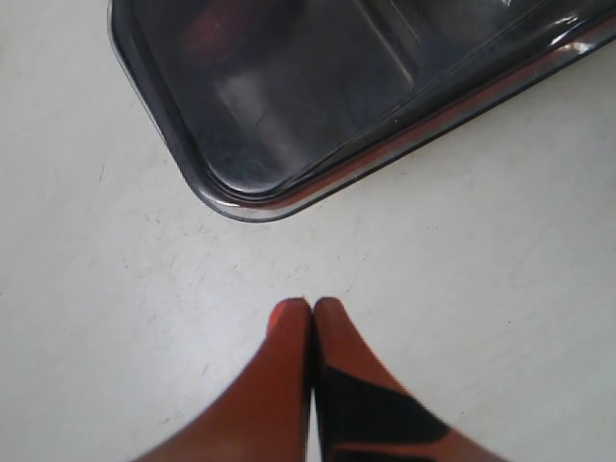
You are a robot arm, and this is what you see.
Please report the distance between the lens and point (187,177). Answer in a sentence.

The depth is 0.23 m.

What's the distance to point (588,281) from the camera position? Tell me briefly.

0.23 m, roughly.

For this image, determine the depth of the lid at (242,197). Tell me briefly.

About 0.23 m from the camera.

How far off is point (386,439) from whoever took this picture? Tell me briefly.

Maybe 0.06 m.

How far off is the lid at (242,197) from point (386,439)? Answer in a sentence.

I'd say 0.17 m.

Give me the depth of point (192,329). Tell me briefly.

Maybe 0.31 m.

